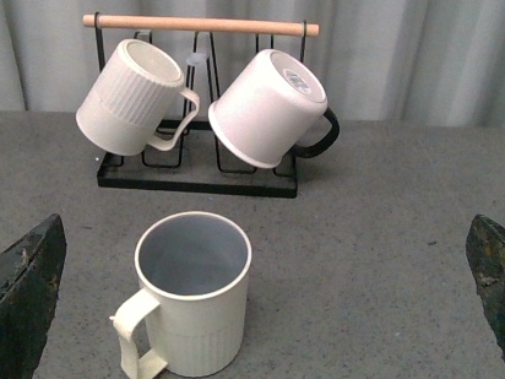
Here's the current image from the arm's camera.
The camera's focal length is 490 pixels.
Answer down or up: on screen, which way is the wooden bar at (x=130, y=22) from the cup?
Up.
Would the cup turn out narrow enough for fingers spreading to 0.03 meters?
No.
